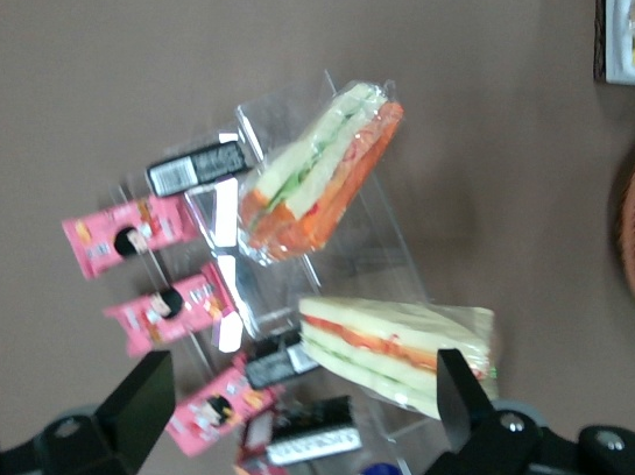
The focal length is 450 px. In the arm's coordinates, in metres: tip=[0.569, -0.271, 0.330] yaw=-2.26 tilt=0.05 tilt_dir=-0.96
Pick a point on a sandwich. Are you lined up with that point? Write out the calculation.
Sandwich: at (380, 345)
Going straight down, the gripper lands at: (325, 224)
Gap right in the picture ≈ 0.037 m
Gap up in the picture ≈ -0.053 m
Picture right, in the arm's axes = (cos(yaw), sin(yaw)) = (cos(-2.26), sin(-2.26)) = (-0.636, -0.772)
Picture up, in the arm's axes = (-sin(yaw), cos(yaw)) = (0.772, -0.636)
Move = gap right × picture right + gap up × picture up = 0.037 × (-0.636, -0.772) + (-0.053) × (0.772, -0.636) = (-0.064, 0.005) m
Target = tip + move = (0.569, -0.271) + (-0.064, 0.005) = (0.505, -0.266) m
Distance to move = √((-0.064)² + 0.005²) = 0.064 m
Lined up (within 0.02 m)? 0.064 ≥ 0.02, so no
